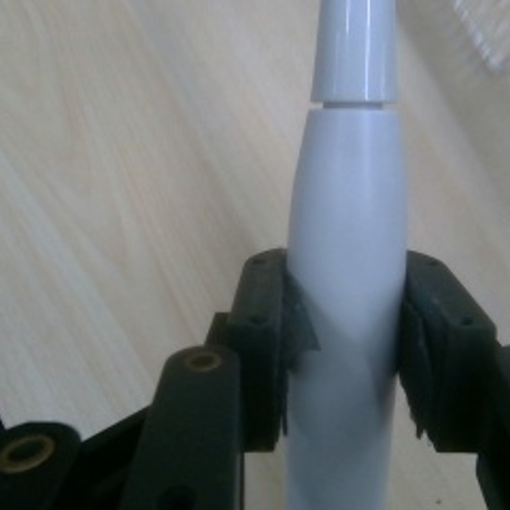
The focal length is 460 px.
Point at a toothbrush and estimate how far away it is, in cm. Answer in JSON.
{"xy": [349, 198], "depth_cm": 8.2}
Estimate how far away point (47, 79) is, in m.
0.181
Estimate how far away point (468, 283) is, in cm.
18.3
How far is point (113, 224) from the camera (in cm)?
17.7
